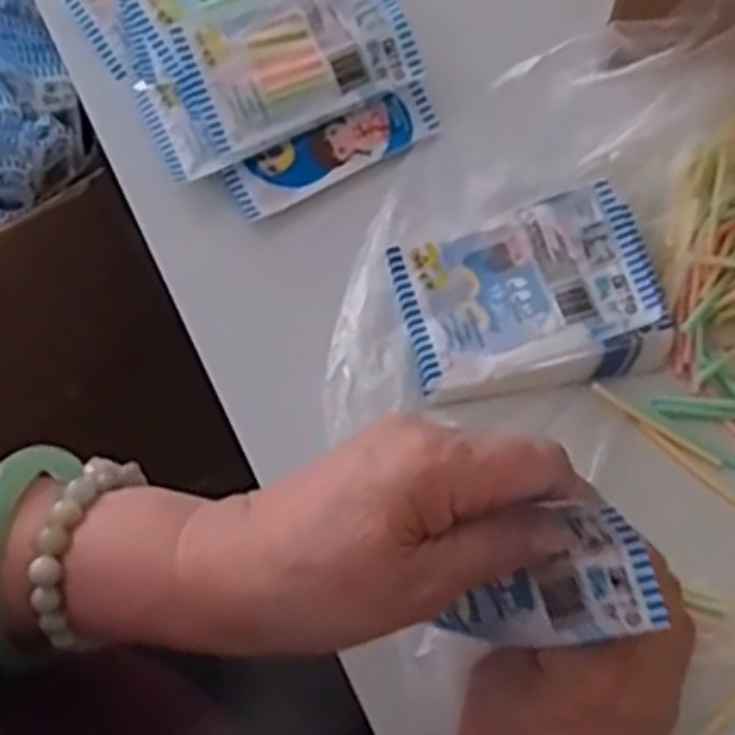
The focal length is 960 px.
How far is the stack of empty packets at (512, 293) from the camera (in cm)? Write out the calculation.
Endpoints: (406, 335), (655, 268)
Actual size ~ 11.4 cm
Size in the image = sqrt((655 - 406)**2 + (335 - 268)**2) = 258 px
Depth = focal length * actual size / size in the image = 960 * 11.4 / 258 = 42.4 cm
